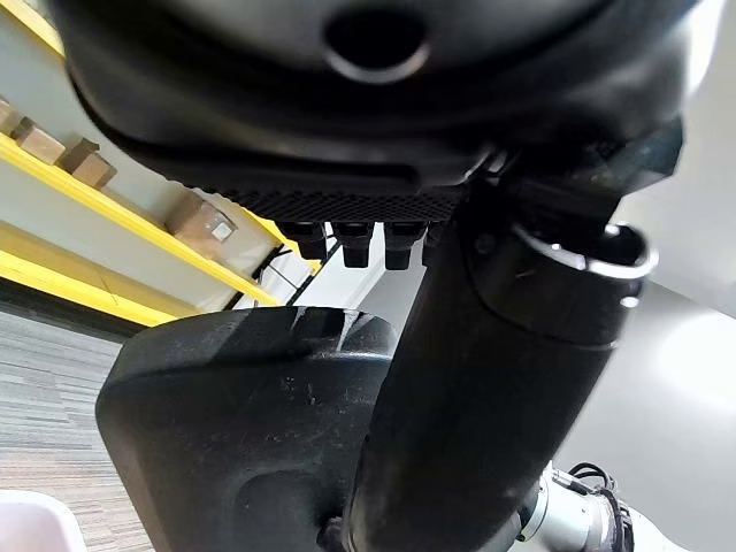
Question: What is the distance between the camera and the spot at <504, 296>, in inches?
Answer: I'd estimate 2.4 in.

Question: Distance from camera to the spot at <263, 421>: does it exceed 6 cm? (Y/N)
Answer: Y

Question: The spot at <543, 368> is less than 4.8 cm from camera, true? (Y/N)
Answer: N

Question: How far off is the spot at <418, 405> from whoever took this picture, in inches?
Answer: About 3.0 in from the camera.

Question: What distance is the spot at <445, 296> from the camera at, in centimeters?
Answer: 6.9 cm.

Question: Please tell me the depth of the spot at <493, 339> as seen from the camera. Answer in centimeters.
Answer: The spot at <493, 339> sits about 6.5 cm away.

